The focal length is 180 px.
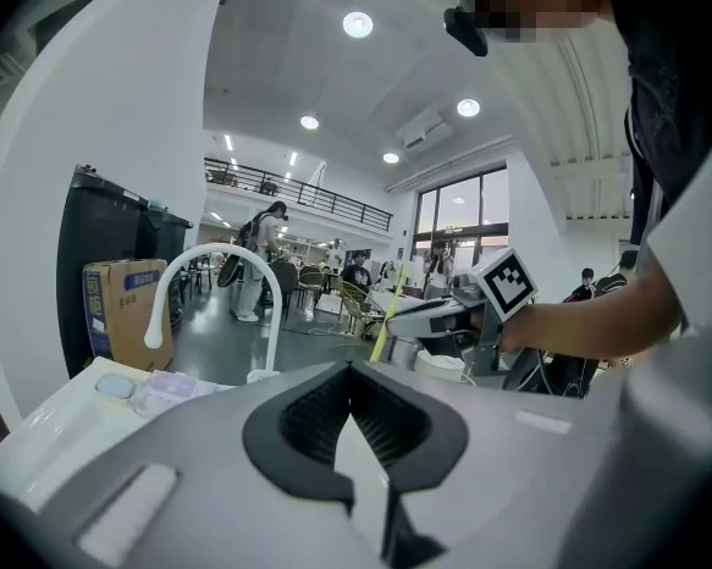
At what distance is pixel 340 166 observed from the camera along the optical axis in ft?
19.97

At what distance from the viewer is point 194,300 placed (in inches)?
84.84

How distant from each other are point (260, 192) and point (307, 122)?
262.1cm

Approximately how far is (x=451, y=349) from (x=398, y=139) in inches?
270.37

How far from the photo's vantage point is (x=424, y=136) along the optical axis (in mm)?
3969

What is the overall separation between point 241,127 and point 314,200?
3.60 m

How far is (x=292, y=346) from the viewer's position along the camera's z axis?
71.59 inches

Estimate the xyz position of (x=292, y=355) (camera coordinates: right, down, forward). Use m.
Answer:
(-0.590, 0.676, 1.623)

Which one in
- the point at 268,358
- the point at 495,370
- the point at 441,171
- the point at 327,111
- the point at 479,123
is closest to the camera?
the point at 495,370

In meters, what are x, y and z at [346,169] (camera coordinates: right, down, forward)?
(-0.351, -4.334, 6.177)

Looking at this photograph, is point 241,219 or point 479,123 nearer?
point 479,123

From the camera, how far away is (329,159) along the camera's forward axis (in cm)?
562.9

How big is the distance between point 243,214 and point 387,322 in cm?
672.6

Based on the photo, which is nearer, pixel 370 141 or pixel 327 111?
pixel 327 111

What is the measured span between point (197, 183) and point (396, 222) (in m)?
6.46

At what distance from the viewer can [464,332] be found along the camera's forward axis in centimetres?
21.2

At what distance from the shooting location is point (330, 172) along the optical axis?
602.7cm

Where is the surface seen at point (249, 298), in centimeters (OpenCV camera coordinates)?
(-134.6, 19.0, 214.4)

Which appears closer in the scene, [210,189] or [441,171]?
[210,189]

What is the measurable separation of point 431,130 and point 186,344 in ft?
22.27

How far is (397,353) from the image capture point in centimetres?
211.2

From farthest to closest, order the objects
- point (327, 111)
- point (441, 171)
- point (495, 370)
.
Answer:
point (441, 171) → point (327, 111) → point (495, 370)

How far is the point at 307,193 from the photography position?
5.89 meters
